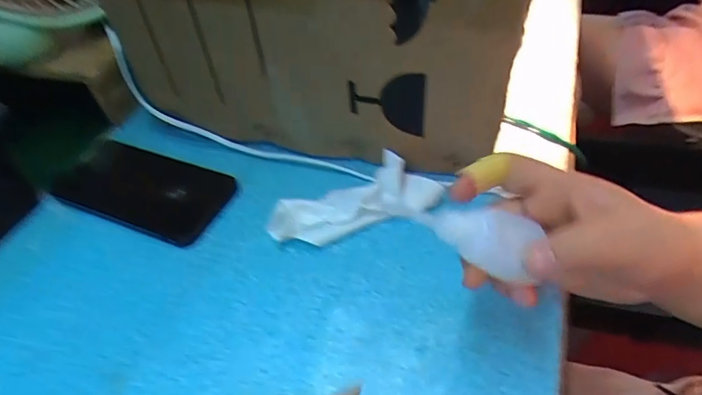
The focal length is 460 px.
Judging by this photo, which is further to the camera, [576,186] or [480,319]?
[480,319]

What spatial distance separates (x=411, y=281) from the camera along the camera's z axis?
320 mm

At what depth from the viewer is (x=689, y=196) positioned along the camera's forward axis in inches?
27.31

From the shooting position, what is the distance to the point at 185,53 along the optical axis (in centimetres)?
37.8

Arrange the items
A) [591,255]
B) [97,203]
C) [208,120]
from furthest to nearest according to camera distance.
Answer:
1. [97,203]
2. [208,120]
3. [591,255]

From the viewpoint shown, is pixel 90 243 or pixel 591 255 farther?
pixel 90 243

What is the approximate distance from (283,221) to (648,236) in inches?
9.28

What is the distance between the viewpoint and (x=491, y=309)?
29.5 cm

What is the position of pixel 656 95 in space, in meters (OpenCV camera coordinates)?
(0.460, -0.153, 0.690)

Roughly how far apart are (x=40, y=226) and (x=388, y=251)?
29.1cm

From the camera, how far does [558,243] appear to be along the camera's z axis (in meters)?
0.22

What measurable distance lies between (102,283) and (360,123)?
227 mm

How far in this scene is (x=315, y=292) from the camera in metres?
0.32

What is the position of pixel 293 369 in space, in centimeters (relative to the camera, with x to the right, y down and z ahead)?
(-3.5, 10.5, 28.2)

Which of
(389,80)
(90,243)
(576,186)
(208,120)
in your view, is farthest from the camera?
(208,120)

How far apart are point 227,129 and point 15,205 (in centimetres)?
18.3

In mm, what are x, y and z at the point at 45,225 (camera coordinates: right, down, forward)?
(-255, 23, 390)

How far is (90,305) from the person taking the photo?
33.1cm

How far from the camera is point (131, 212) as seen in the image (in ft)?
1.83

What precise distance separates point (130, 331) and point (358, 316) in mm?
154

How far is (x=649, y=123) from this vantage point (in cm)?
68.7

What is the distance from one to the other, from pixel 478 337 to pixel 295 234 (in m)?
0.15

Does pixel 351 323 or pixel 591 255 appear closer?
pixel 591 255
